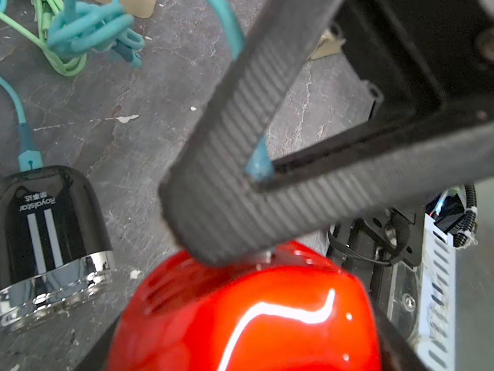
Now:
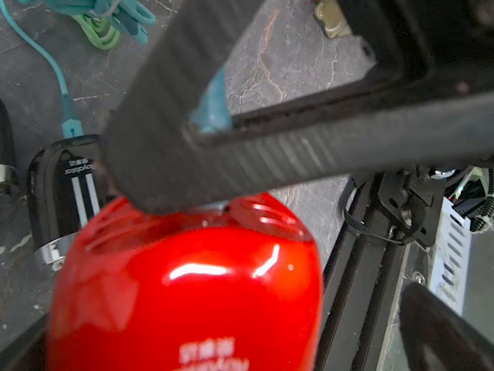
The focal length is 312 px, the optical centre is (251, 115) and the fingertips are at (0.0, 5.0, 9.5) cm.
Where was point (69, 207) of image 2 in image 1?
[24, 249]
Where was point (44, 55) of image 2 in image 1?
[1, 84]
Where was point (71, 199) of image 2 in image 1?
[26, 240]
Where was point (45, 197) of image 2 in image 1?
out of view
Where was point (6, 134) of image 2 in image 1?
out of view
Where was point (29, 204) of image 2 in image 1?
out of view
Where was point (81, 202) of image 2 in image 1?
[38, 243]
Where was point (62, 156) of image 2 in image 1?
[17, 191]
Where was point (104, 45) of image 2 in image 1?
[69, 71]
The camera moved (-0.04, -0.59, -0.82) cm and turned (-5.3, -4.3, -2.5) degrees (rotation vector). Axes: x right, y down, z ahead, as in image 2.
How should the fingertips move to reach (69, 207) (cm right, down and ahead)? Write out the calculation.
In image 1: (24, 249)
Lens distortion: small
Corrected for the turn = (24, 249) rotated by (5.3, 4.3, 2.5) degrees = (60, 202)
Parallax in x = 60 - 69 = -9 px, too small to triangulate
Depth ≈ 16.6 cm
Right of the camera ≈ -9.7 cm
Down from the camera ≈ 4.6 cm
Offset = (right, down, depth) - fingertips = (-9.7, 4.6, 16.6) - (0.0, 5.0, 9.5) = (-9.7, -0.4, 7.1) cm
Is that point where the fingertips would close? no
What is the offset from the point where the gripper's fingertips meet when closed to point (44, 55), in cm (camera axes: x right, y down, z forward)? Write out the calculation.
In image 1: (1, 84)
Lens distortion: small
Corrected for the turn = (1, 84) rotated by (5.3, 4.3, 2.5) degrees = (36, 47)
Parallax in x = 36 - 44 = -8 px, too small to triangulate
Depth ≈ 22.1 cm
Right of the camera ≈ -14.7 cm
Down from the camera ≈ -4.0 cm
Offset = (right, down, depth) - fingertips = (-14.7, -4.0, 22.1) - (0.0, 5.0, 9.5) = (-14.7, -9.0, 12.6) cm
Is that point where the fingertips would close? no
